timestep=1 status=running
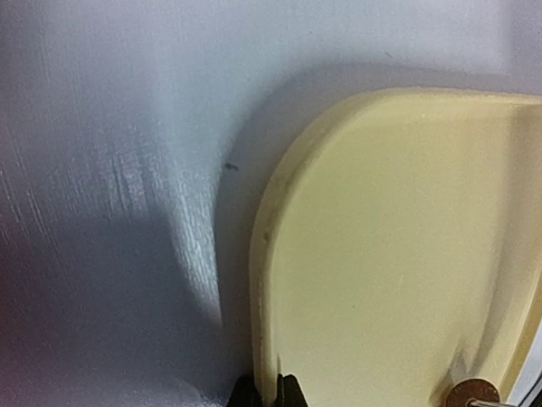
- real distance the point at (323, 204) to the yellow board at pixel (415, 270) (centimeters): 5.2
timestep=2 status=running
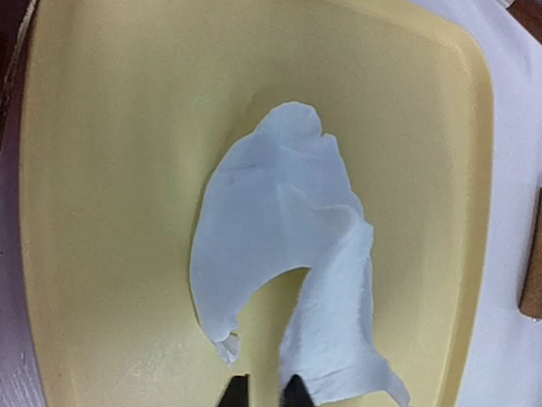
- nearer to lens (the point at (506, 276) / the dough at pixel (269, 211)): dough at pixel (269, 211)
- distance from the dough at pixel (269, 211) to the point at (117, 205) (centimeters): 5.1
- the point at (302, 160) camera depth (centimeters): 13.8
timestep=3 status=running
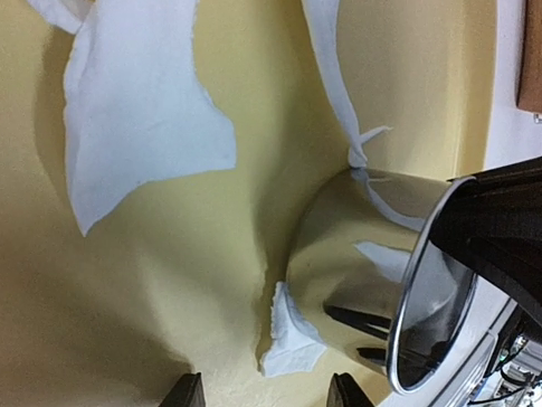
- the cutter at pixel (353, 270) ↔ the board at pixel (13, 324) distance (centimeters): 7.3
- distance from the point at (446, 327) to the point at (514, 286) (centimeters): 2.6
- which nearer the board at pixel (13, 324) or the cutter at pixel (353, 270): board
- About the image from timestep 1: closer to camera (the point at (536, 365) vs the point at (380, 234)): point at (380, 234)
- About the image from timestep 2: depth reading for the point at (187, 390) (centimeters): 13.4
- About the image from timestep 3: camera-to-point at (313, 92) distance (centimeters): 9.1
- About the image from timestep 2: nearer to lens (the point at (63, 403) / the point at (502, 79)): point at (63, 403)
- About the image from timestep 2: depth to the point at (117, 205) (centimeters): 11.7
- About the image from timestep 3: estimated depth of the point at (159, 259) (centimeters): 7.7
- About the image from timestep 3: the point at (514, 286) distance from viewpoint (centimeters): 9.5
